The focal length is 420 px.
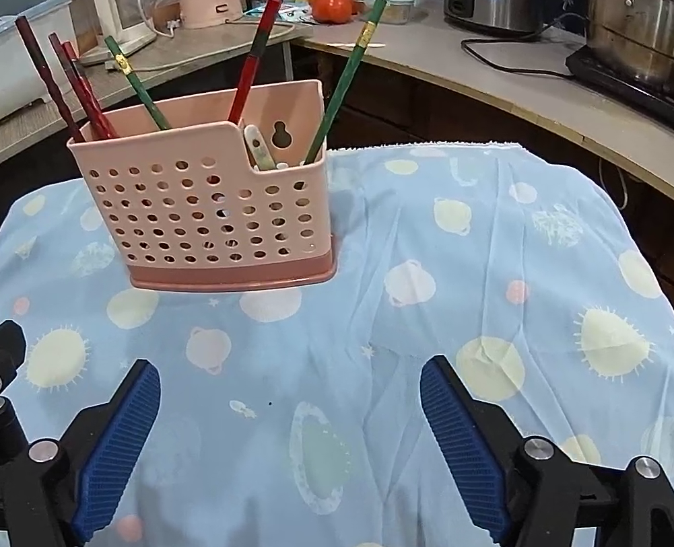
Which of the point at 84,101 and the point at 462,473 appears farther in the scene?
the point at 84,101

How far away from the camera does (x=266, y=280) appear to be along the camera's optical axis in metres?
0.334

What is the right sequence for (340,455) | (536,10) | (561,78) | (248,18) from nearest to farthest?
(340,455)
(561,78)
(536,10)
(248,18)

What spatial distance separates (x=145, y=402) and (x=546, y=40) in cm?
106.2

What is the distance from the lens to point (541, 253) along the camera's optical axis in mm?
325

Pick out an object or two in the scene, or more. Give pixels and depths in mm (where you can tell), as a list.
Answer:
- pink perforated utensil holder (207, 217): 286 mm
- tomato (331, 5): 799 mm
- white spoon handle (258, 149)
- blue patterned tablecloth (422, 345): 290 mm
- curved counter (523, 89): 557 mm

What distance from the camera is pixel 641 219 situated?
1.815ft

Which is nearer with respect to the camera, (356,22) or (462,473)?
(462,473)

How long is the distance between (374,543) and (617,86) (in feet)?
2.363

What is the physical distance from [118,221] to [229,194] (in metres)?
0.102

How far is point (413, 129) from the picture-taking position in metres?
0.843

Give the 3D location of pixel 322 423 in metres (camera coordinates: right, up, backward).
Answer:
(-0.008, -0.096, -0.255)

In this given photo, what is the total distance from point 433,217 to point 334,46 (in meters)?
0.521

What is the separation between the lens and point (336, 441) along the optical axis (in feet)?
0.811

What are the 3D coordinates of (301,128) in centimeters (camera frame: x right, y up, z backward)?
(-2.5, 10.9, -30.0)

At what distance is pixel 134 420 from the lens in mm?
87

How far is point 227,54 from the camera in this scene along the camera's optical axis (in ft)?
2.136

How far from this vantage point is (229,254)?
313 millimetres
